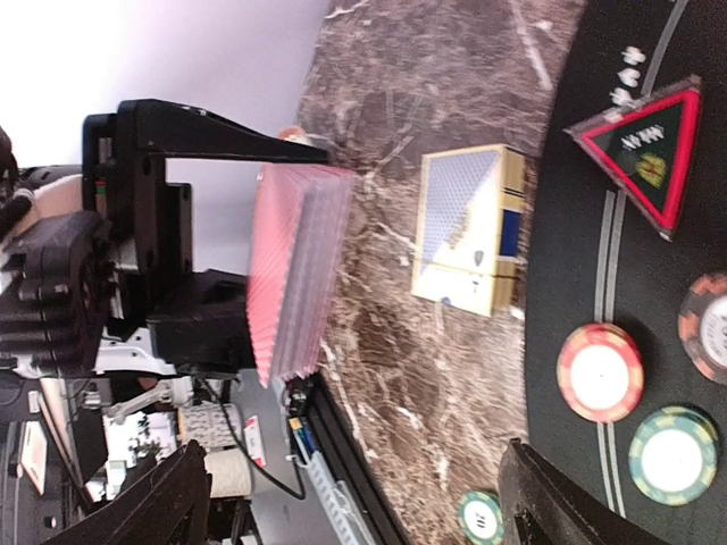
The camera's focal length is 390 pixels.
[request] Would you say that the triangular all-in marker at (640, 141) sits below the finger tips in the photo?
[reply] no
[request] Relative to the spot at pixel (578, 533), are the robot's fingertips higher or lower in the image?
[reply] higher
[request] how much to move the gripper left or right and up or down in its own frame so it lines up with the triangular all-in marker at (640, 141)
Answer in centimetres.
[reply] right: 12.2 cm / up: 8.3 cm
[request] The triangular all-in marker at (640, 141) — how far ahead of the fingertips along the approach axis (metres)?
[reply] 0.078 m
